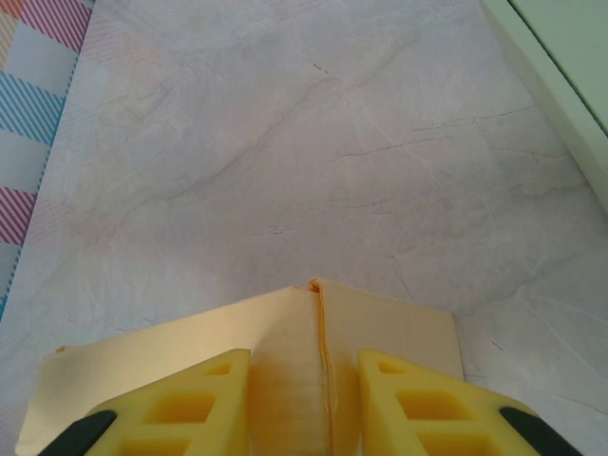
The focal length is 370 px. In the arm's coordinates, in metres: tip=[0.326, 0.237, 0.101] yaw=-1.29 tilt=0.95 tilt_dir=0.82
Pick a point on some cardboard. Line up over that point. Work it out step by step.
Cardboard: at (302, 334)
Going straight down, the gripper lands at: (305, 370)
Error right in the picture ≈ 0.005 m
Error up in the picture ≈ 0.009 m
Picture right, in the arm's axes = (cos(yaw), sin(yaw)) = (cos(-1.29), sin(-1.29)) = (0.277, -0.961)
Picture up, in the arm's axes = (-sin(yaw), cos(yaw)) = (0.961, 0.277)
Move = error right × picture right + error up × picture up = 0.005 × (0.277, -0.961) + 0.009 × (0.961, 0.277) = (0.010, -0.002) m
Target = tip + move = (0.326, 0.237) + (0.010, -0.002) = (0.336, 0.235) m
Length of the move = √(0.010² + (-0.002)²) = 0.010 m
Lined up before the move (within 0.02 m)? 0.010 < 0.02, so yes
